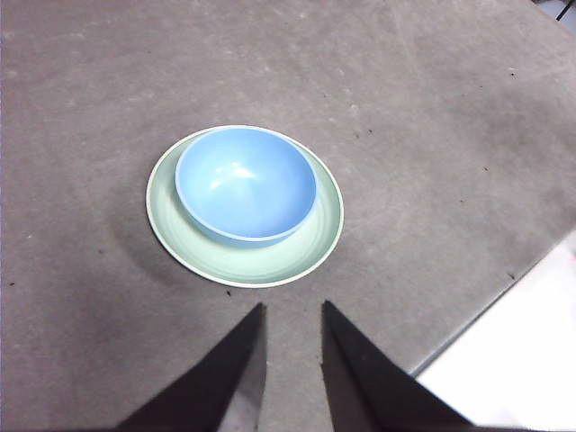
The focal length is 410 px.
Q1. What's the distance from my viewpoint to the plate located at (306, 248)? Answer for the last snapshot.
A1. ~41.2 centimeters

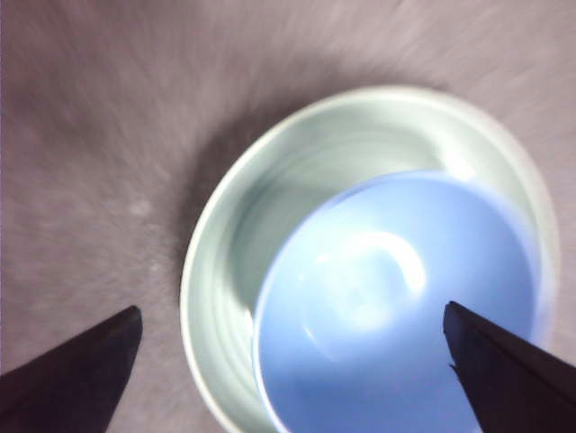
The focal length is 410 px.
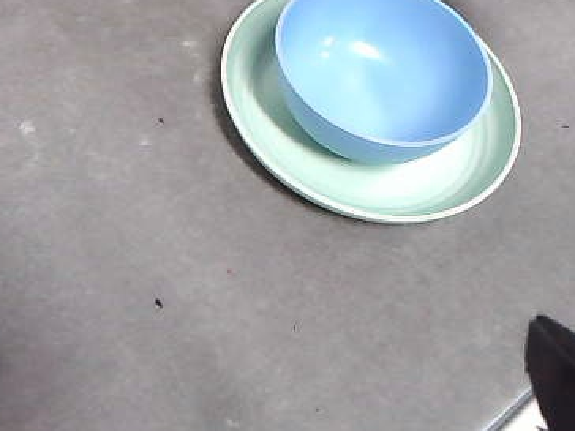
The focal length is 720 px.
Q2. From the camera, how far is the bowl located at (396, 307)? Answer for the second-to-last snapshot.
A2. ~23.3 centimeters

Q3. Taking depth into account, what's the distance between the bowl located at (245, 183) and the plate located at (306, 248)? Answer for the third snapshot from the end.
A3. ~10.2 centimeters

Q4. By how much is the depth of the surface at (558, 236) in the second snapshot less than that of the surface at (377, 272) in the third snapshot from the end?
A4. 17.4 centimeters

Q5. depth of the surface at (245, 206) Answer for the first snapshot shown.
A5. ~43.3 centimeters

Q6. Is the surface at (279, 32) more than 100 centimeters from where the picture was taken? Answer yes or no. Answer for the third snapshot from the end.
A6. no

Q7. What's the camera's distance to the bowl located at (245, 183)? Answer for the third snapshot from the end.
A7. ~44.6 centimeters

